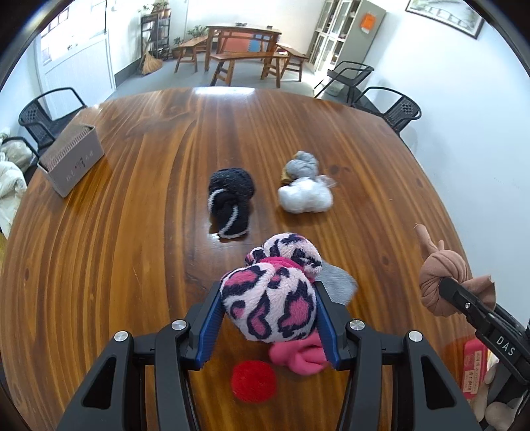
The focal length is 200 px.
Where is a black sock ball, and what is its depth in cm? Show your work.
Pixel: (231, 202)
Endpoints: (231, 167), (231, 239)
Size in the image = 239 − 167 = 72 px
Physical size ≈ 7.9 cm
Distance = focal length × physical size ÷ size in the image = 200 × 7.9 ÷ 72 = 21.9 cm
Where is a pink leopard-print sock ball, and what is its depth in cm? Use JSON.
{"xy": [270, 298], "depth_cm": 8.9}
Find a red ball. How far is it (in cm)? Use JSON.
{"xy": [253, 381], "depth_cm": 12.9}
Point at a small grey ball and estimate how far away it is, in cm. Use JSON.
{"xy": [303, 164], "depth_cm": 25.8}
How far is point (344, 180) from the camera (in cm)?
31.8
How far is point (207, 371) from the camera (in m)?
0.153
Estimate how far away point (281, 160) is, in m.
0.307
